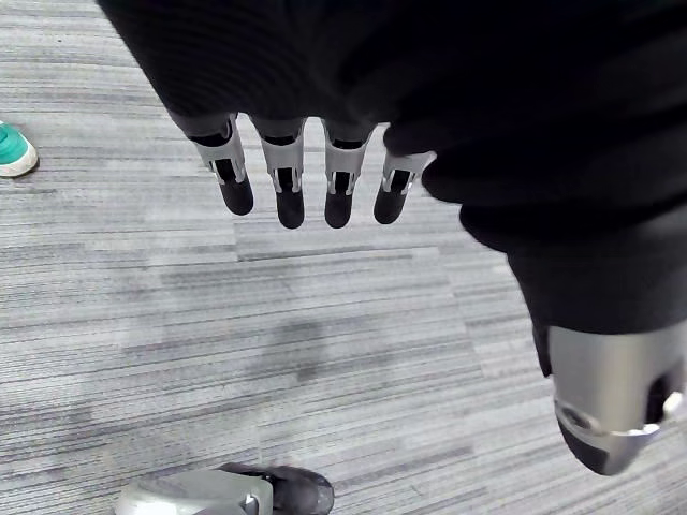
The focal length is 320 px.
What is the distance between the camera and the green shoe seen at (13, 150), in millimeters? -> 559
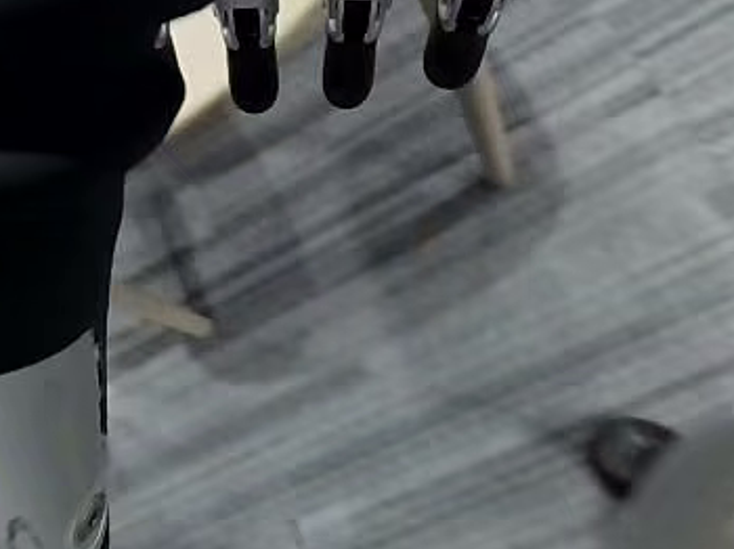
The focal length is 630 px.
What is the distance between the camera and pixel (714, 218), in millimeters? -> 622
